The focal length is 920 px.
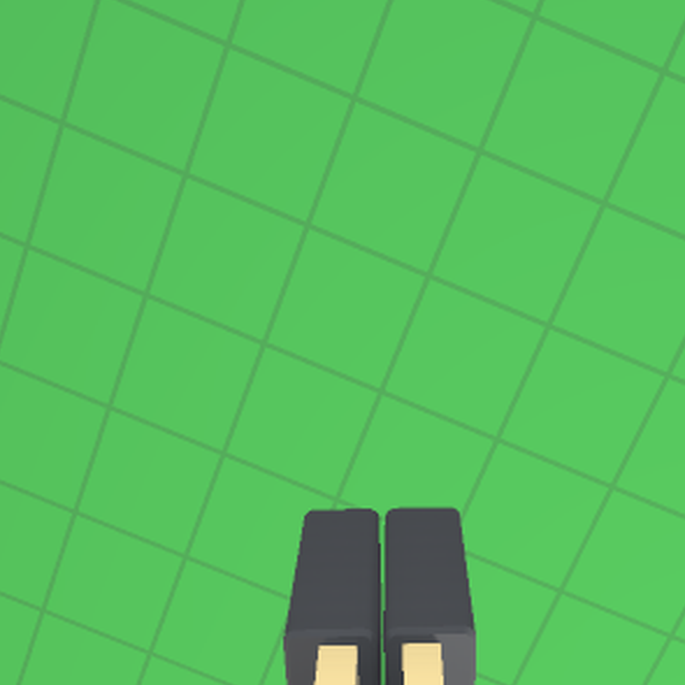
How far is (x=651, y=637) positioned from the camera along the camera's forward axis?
233 mm

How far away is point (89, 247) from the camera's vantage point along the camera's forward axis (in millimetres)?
235

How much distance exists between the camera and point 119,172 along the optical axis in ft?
0.76

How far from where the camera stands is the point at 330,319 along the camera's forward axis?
0.752ft

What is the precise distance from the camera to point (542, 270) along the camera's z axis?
0.22 meters

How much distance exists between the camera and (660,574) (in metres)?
0.23

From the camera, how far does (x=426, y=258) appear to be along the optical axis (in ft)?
0.73

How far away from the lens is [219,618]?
0.25 m

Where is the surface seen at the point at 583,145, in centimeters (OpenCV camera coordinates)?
(5.6, -4.6, 21.2)

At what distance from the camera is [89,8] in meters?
0.22

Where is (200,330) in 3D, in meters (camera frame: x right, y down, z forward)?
(-0.035, -0.003, 0.235)
